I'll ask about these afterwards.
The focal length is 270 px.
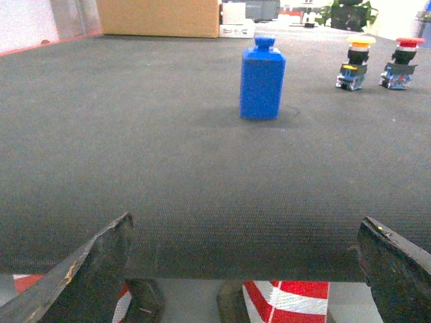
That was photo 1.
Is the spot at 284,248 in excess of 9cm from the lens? yes
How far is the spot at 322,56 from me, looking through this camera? approx. 73.2cm
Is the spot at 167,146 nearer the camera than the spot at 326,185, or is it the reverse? the spot at 326,185
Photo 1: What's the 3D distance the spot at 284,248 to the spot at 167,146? approx. 14.6cm
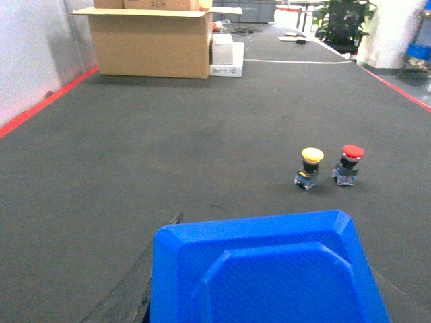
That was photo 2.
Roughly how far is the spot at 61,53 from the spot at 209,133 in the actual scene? approx. 72.1cm
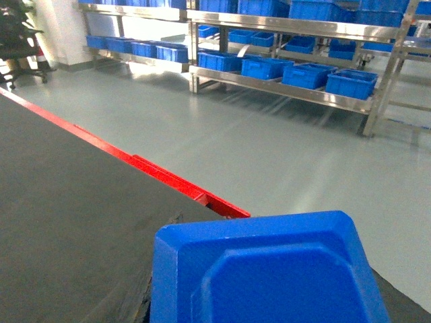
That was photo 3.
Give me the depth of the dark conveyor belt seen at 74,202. approx. 50.6cm
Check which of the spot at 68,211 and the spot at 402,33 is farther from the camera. the spot at 402,33
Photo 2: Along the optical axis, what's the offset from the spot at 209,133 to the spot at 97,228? approx. -29.1cm
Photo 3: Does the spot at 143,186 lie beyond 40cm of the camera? yes
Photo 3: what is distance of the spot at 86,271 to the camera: approx. 38.6cm
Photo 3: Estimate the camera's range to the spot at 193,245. approx. 6.3cm
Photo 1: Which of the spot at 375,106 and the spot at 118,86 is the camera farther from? the spot at 118,86
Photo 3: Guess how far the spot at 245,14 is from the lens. approx. 247.3cm
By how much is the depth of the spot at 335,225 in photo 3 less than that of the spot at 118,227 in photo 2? 39.4cm
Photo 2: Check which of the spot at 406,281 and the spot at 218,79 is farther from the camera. the spot at 218,79
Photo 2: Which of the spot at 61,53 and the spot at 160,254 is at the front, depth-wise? the spot at 160,254
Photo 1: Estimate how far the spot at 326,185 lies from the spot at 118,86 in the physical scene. approx. 36.8cm
